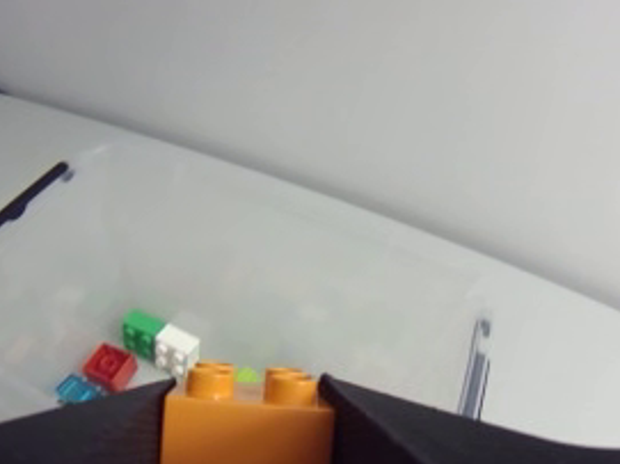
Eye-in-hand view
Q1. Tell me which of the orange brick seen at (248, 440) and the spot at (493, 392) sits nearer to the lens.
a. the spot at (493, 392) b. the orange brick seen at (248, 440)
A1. b

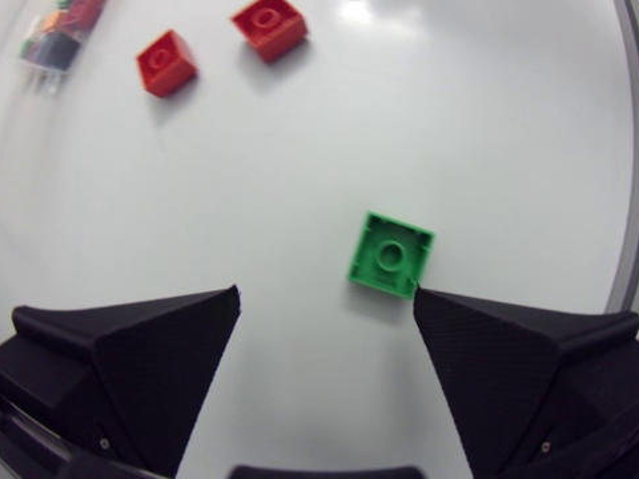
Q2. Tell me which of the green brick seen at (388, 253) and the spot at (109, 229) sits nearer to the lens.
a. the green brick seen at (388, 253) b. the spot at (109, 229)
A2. a

